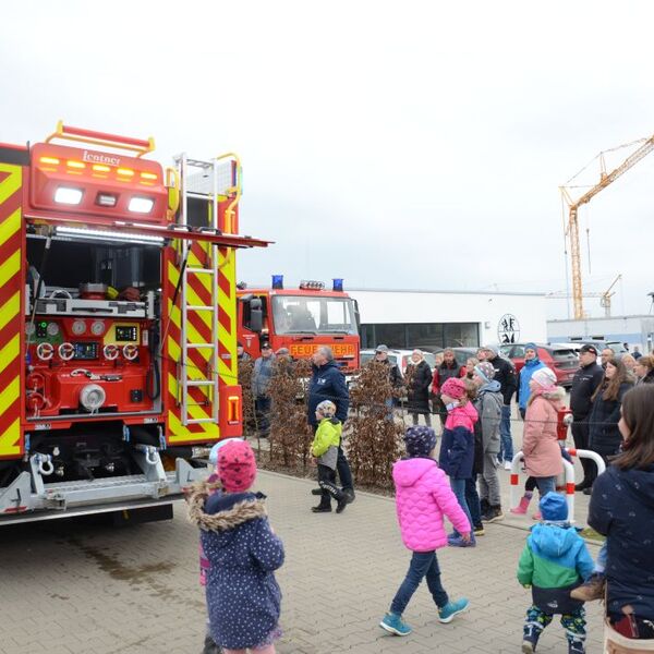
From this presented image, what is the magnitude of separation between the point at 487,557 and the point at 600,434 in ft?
8.71

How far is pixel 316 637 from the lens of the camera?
15.2 feet

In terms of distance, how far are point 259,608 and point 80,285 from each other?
15.6 feet

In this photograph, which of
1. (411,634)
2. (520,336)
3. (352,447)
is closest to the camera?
(411,634)

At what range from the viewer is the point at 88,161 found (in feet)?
20.1

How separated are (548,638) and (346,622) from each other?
1312 mm

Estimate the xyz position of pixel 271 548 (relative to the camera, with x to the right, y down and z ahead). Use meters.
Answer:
(-0.25, 1.01, 3.26)

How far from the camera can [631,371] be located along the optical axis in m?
8.62

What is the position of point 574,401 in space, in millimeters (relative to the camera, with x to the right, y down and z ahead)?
(3117, 938, 9016)

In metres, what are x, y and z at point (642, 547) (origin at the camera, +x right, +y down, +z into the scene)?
(1.16, 0.81, 2.64)

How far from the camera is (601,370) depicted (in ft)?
29.3

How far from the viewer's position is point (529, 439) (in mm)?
6715

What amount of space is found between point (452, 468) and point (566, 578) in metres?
2.44

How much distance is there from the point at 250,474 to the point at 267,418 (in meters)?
8.46

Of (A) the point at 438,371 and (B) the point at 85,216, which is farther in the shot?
(A) the point at 438,371

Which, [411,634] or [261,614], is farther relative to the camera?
[411,634]

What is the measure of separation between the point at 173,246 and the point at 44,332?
4.51 ft

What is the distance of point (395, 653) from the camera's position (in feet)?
14.3

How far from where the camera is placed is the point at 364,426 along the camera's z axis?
9.15 meters

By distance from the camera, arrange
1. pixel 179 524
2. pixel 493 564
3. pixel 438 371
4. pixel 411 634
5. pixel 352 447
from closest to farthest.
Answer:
pixel 411 634, pixel 493 564, pixel 179 524, pixel 352 447, pixel 438 371

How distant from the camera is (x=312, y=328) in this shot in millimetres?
16047

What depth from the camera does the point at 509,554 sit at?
20.5 feet
